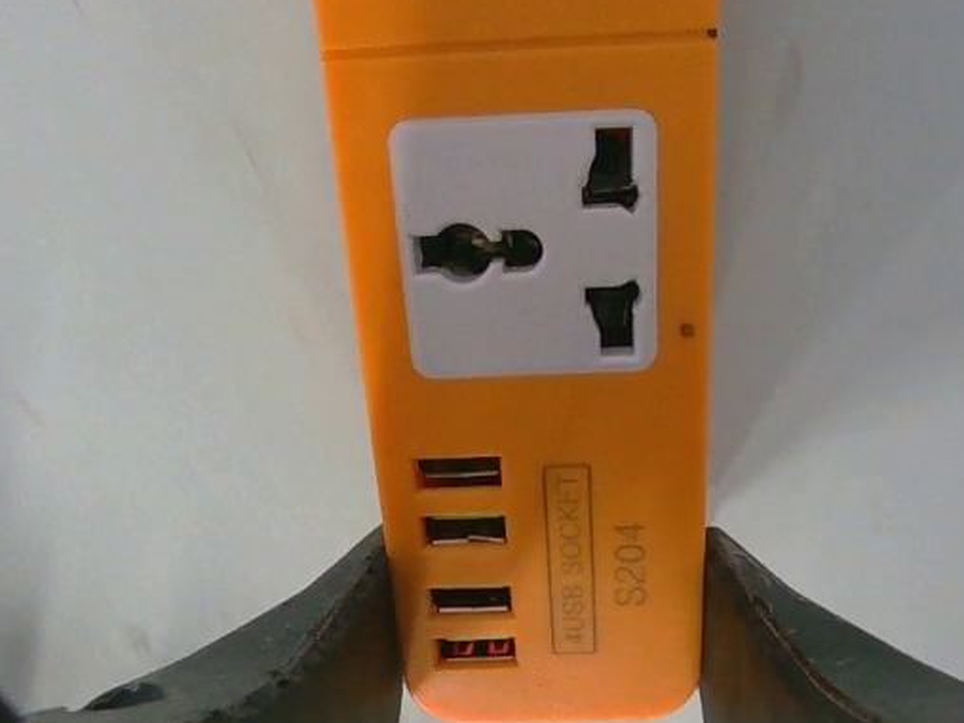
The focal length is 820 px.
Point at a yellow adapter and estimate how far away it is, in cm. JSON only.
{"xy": [521, 97], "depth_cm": 9.8}
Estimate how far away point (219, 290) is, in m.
0.142
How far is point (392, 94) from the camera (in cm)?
9.8
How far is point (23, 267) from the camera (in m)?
0.141
